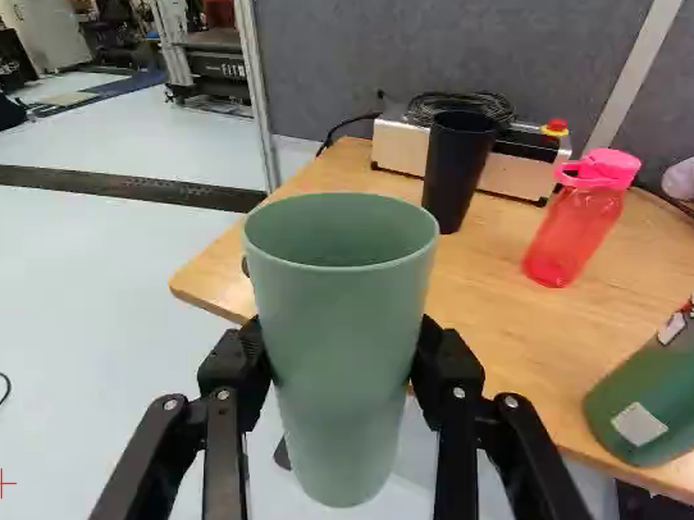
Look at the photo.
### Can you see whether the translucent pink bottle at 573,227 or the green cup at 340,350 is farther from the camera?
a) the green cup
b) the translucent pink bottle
b) the translucent pink bottle

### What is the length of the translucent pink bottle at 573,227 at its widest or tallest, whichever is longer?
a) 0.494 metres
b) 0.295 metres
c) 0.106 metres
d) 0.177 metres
d) 0.177 metres

